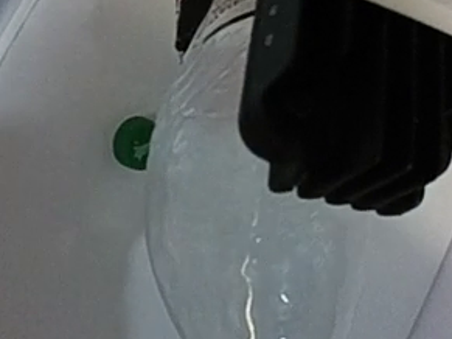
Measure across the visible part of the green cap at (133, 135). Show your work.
Actual size: about 2.9 cm
Edges: (127, 166), (137, 116)
Size in pixels = sqrt((137 - 127)^2 + (166 - 116)^2) = 51 px
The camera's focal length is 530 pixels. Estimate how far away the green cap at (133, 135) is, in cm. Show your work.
Depth = focal length * actual size / size in pixels = 530 * 2.9 / 51 = 30.1 cm
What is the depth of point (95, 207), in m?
0.293
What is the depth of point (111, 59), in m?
0.276
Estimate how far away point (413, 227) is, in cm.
64.7
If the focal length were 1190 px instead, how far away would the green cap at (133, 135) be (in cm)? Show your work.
Depth = focal length * actual size / size in pixels = 1190 * 2.9 / 51 = 67.7 cm
